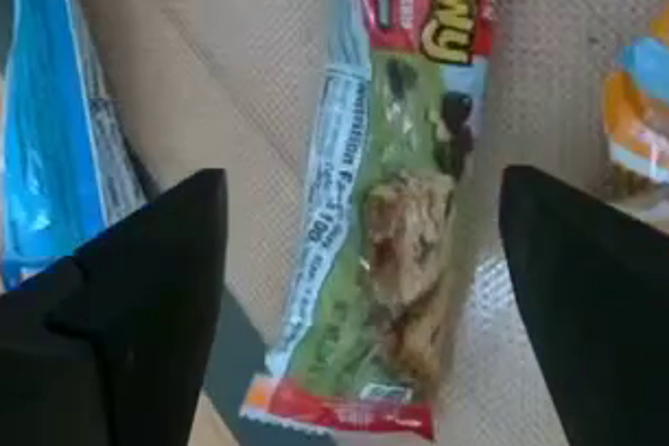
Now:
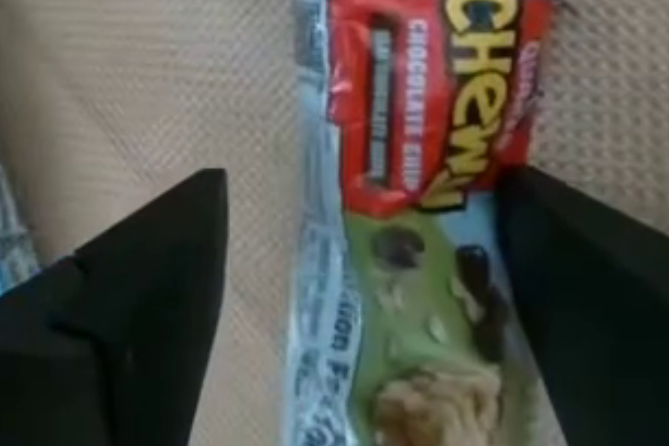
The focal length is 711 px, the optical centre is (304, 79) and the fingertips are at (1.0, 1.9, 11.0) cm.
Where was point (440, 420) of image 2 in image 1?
[404, 210]
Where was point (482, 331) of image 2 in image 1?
[445, 149]
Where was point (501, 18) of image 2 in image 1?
out of view
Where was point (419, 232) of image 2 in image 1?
[414, 65]
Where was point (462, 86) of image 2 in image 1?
out of view
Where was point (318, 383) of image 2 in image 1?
[327, 190]
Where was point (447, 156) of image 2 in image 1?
[434, 9]
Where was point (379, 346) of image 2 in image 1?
[376, 153]
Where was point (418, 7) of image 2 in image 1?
out of view
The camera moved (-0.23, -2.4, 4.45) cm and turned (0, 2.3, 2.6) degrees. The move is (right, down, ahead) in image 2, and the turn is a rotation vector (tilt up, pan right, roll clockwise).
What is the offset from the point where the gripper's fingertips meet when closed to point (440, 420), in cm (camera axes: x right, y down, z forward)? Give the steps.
Match in image 1: (404, 210)
Lens distortion: small
With the camera's turn undone = (404, 210) rotated by (0, -2.3, -2.6) degrees = (381, 205)
Parallax in y = 205 - 420 = -215 px
Pixels from centre = 205 - 79 = 126 px
Depth = (focal length * move down - pixels from centre * move ahead) / parallax = (711 * (-2.4) - 126 * 4.45) / (-215) = (-1706.4 - 560.7) / (-215) = -2267.1 / (-215) = 10.5 cm
Right of the camera = (x - centre x) * depth / focal length = (440 - 304) * 10.5 / 711 = 2.0 cm
Down from the camera = (y - centre y) * depth / focal length = (420 - 79) * 10.5 / 711 = 5.0 cm
Offset = (right, down, depth) - fingertips = (2.0, 5.0, 10.5) - (1.0, 1.9, 11.0) = (1.0, 3.1, -0.5) cm
Between the fingers? no
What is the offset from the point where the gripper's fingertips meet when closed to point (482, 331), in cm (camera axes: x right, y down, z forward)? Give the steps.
Match in image 1: (445, 149)
Lens distortion: small
With the camera's turn undone = (445, 149) rotated by (0, -2.3, -2.6) degrees = (419, 143)
Parallax in y = 143 - 331 = -188 px
Pixels from centre = 143 - 79 = 64 px
Depth = (focal length * move down - pixels from centre * move ahead) / parallax = (711 * (-2.4) - 64 * 4.45) / (-188) = (-1706.4 - 284.8) / (-188) = -1991.2 / (-188) = 10.6 cm
Right of the camera = (x - centre x) * depth / focal length = (482 - 304) * 10.6 / 711 = 2.7 cm
Down from the camera = (y - centre y) * depth / focal length = (331 - 79) * 10.6 / 711 = 3.8 cm
Offset = (right, down, depth) - fingertips = (2.7, 3.8, 10.6) - (1.0, 1.9, 11.0) = (1.7, 1.9, -0.4) cm
Between the fingers? maybe
